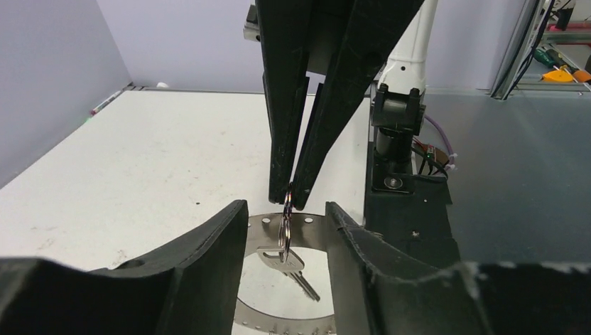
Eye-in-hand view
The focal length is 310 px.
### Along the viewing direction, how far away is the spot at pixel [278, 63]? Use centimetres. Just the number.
12.0

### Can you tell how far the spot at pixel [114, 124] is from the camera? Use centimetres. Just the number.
76.6

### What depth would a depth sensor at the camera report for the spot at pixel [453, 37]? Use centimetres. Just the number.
70.0

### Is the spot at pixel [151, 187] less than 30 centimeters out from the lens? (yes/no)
no

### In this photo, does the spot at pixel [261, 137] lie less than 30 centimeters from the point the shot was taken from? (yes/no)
no

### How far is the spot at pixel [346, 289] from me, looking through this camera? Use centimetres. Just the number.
8.6

